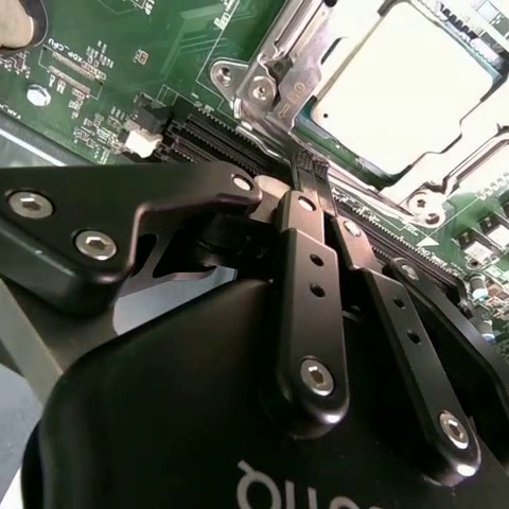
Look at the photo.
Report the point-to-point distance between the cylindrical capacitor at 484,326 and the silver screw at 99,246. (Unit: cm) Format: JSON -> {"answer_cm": 18.8}
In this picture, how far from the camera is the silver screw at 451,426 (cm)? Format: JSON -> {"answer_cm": 7.4}
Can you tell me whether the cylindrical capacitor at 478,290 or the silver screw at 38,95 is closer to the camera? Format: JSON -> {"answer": "silver screw"}
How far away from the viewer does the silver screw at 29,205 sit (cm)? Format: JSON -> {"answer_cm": 7.3}
